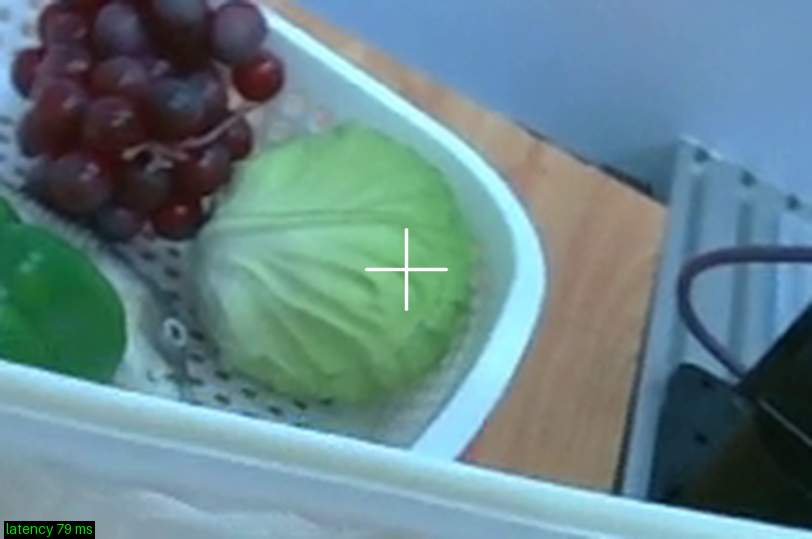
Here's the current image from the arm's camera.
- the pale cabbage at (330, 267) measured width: 0.091 m
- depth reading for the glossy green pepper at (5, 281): 0.364 m
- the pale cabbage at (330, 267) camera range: 0.446 m
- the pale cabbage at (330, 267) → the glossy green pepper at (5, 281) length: 0.123 m
